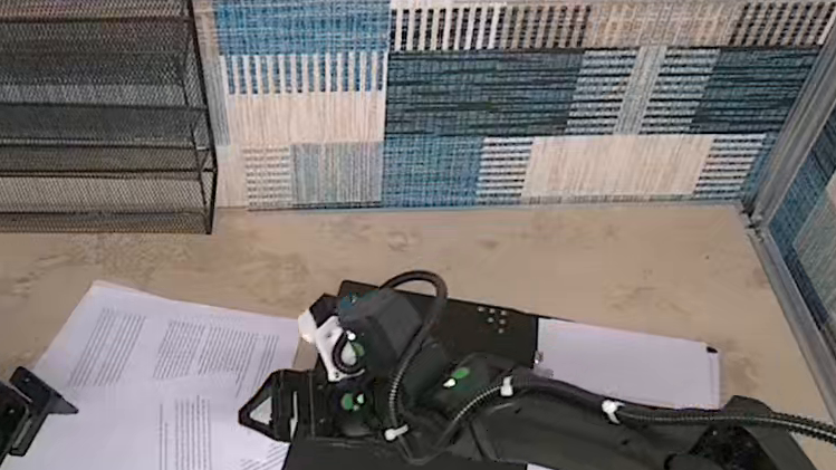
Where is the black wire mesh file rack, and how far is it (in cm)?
(40, 104), 112.3 cm
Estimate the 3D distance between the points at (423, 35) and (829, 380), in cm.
69.1
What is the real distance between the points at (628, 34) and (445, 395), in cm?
62.4
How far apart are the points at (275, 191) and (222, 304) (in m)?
0.212
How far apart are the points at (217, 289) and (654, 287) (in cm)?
59.4
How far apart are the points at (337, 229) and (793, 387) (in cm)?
62.4
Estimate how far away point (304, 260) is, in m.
1.177
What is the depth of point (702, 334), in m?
1.093
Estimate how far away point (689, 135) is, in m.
1.181
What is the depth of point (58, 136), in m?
1.159
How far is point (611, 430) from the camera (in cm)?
57.2
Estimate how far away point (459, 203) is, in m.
1.273
